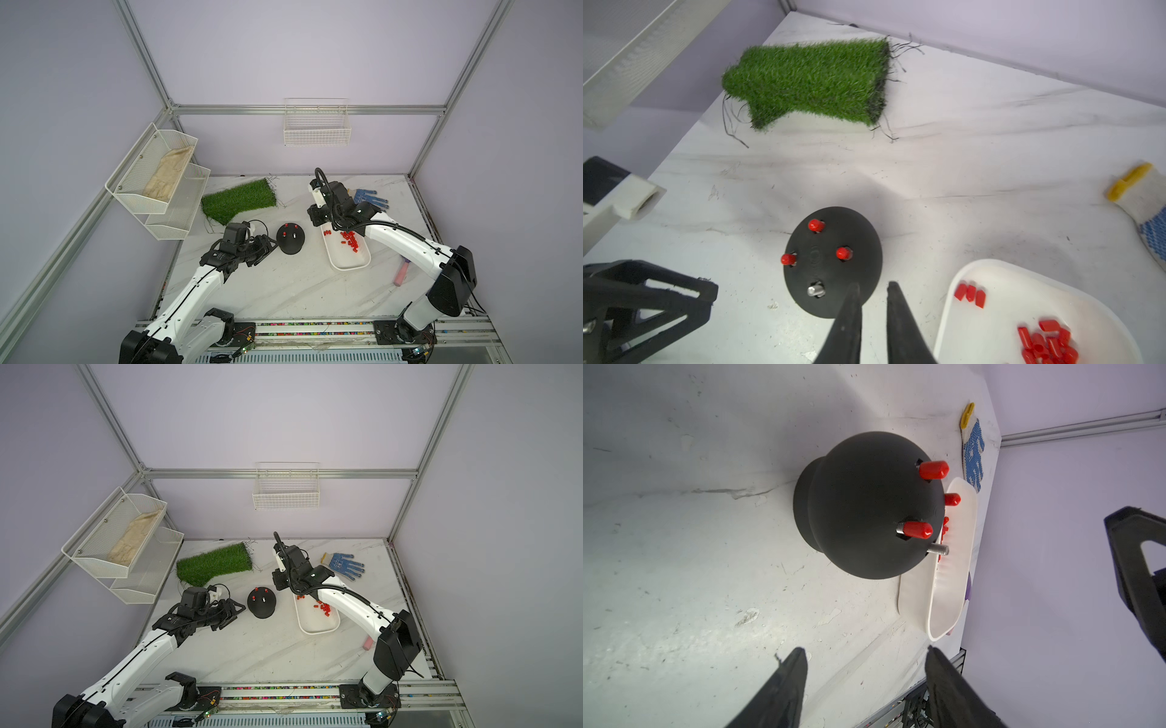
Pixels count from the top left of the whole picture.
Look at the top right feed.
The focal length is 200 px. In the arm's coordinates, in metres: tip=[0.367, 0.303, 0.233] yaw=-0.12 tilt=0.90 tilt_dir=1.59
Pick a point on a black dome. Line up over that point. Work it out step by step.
Black dome: pixel (851, 239)
Where the gripper would land: (897, 282)
Error right in the image ≈ -0.041 m
Error up in the image ≈ 0.039 m
Image right, in the arm's axes = (cos(yaw), sin(yaw)) = (cos(-0.12), sin(-0.12)) = (0.993, -0.120)
Image up, in the arm's axes = (-sin(yaw), cos(yaw)) = (0.120, 0.993)
Move = error right * image right + error up * image up = -0.041 * (0.993, -0.120) + 0.039 * (0.120, 0.993) = (-0.036, 0.044) m
Target = tip + move = (0.367, 0.303) + (-0.036, 0.044) = (0.331, 0.347) m
Length of the move = sqrt((-0.036)^2 + 0.044^2) = 0.057 m
Lined up to begin with (within 0.02 m)? 0.057 >= 0.02, so no
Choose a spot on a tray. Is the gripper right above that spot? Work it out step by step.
Tray: pixel (992, 263)
Where the gripper would land: (897, 282)
Error right in the image ≈ 0.106 m
Error up in the image ≈ 0.020 m
Image right, in the arm's axes = (cos(yaw), sin(yaw)) = (cos(-0.12), sin(-0.12)) = (0.993, -0.120)
Image up, in the arm's axes = (-sin(yaw), cos(yaw)) = (0.120, 0.993)
Move = error right * image right + error up * image up = 0.106 * (0.993, -0.120) + 0.020 * (0.120, 0.993) = (0.108, 0.007) m
Target = tip + move = (0.367, 0.303) + (0.108, 0.007) = (0.475, 0.310) m
Length of the move = sqrt(0.108^2 + 0.007^2) = 0.108 m
Lined up (within 0.02 m)? 0.108 >= 0.02, so no
